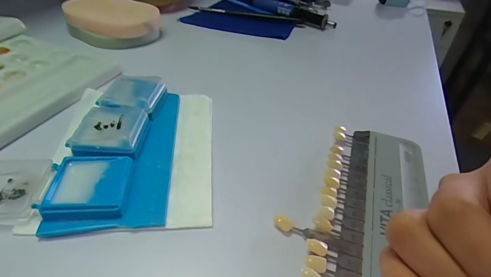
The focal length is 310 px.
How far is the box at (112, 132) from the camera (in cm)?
21.5
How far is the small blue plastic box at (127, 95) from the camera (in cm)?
25.3
